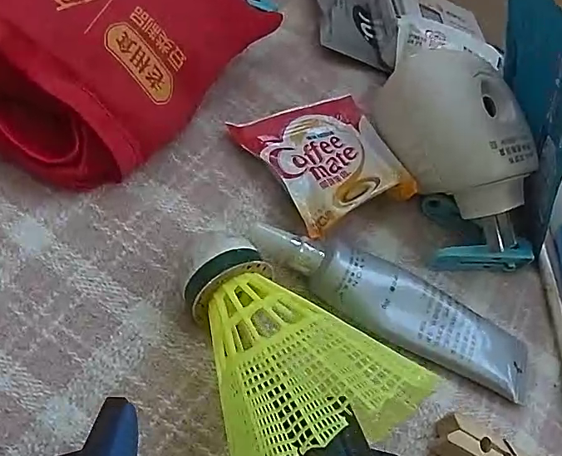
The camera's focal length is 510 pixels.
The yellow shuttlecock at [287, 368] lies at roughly 11 cm from the camera.
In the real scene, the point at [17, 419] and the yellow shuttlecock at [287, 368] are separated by 8 cm, point to point.
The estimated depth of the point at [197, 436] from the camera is 13 cm.
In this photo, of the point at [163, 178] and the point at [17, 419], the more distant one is the point at [163, 178].
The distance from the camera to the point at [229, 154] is 19 cm.
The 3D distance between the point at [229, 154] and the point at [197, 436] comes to 10 cm.
